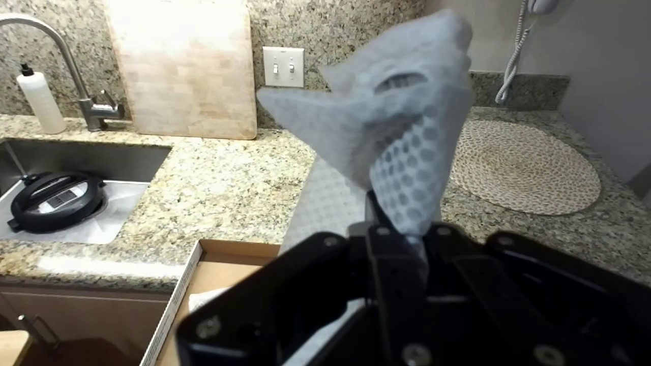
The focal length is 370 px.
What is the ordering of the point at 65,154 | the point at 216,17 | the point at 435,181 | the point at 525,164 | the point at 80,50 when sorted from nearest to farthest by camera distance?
the point at 435,181, the point at 525,164, the point at 216,17, the point at 80,50, the point at 65,154

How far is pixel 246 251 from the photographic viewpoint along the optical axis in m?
0.788

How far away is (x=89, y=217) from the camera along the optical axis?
3.677 ft

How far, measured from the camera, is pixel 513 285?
94 millimetres

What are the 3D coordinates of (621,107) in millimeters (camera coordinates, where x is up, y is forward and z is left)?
(234, 1137, -894)

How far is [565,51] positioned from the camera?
1.041m

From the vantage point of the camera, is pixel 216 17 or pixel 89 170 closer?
pixel 216 17

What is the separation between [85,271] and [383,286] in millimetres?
854

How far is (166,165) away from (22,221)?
41.7 centimetres

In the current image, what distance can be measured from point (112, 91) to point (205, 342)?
4.291 ft

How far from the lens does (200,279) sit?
743 mm

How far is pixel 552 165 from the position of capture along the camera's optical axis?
90.1 centimetres

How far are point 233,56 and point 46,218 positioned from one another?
0.689m

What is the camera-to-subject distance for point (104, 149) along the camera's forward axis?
1.169m

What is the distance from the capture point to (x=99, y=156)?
3.892ft

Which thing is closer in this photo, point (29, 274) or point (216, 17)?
point (29, 274)

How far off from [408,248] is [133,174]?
129.1 centimetres

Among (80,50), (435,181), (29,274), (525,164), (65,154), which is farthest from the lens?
(65,154)

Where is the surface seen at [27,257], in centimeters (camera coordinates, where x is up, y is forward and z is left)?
(-15.6, 78.3, 62.9)

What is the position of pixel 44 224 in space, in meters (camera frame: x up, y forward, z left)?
(-0.114, 1.039, 0.788)

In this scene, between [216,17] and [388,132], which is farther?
[216,17]

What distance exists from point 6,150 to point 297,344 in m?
1.452

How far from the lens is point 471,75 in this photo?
109.0 cm
